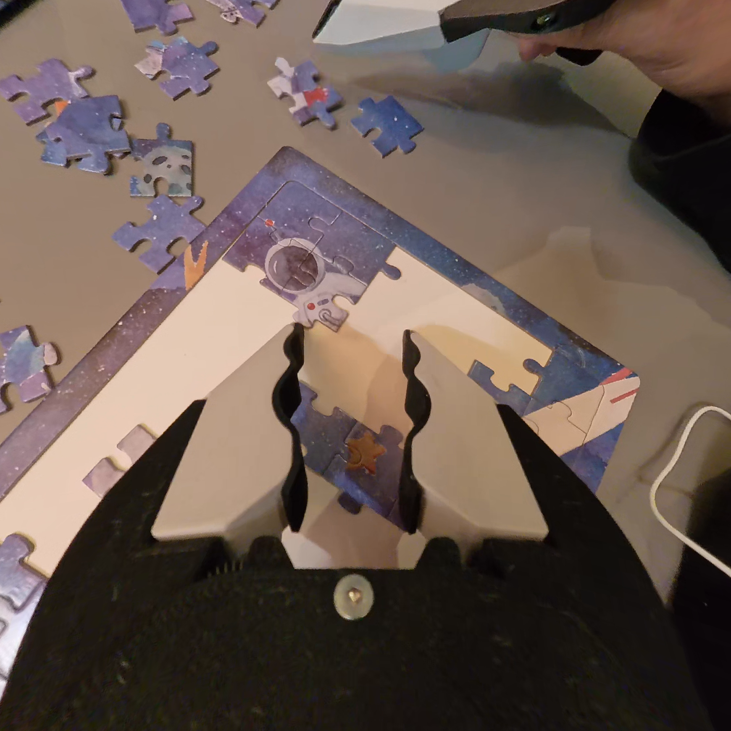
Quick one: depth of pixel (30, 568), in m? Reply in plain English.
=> The estimated depth of pixel (30, 568) from the camera is 0.119 meters.
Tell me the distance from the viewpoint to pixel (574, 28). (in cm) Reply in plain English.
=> The range from the camera to pixel (574, 28) is 13.4 centimeters.
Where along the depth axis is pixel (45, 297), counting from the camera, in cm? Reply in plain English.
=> In this image, the depth of pixel (45, 297) is roughly 14.2 centimeters.
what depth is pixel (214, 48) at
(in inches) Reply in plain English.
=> Relative to the camera, pixel (214, 48) sits at a depth of 7.1 inches.
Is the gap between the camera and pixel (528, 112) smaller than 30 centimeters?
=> Yes
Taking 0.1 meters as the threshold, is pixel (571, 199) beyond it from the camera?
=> Yes
